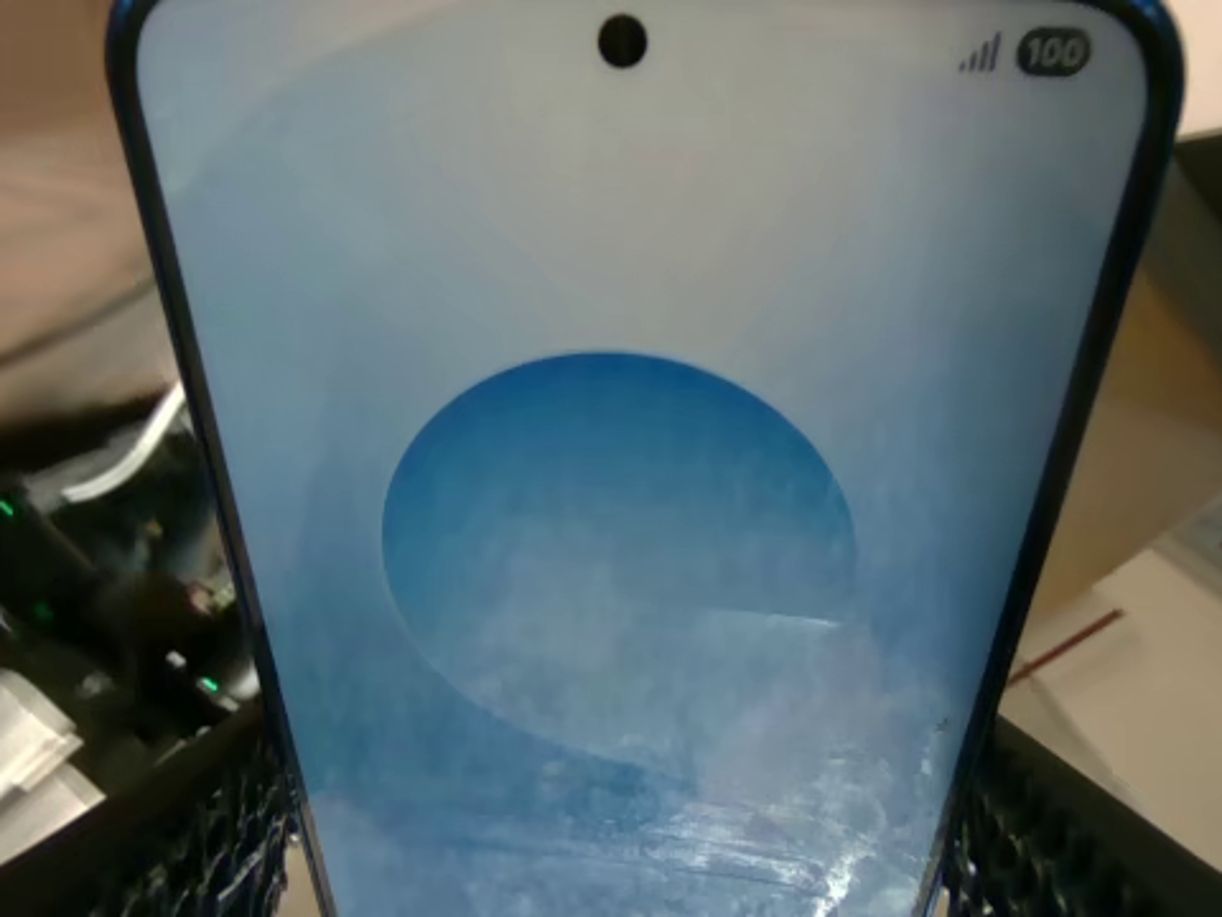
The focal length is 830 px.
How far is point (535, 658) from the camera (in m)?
0.082
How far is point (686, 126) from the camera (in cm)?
6.0
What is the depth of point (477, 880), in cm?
9.8
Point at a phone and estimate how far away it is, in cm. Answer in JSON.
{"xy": [642, 271], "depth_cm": 6.5}
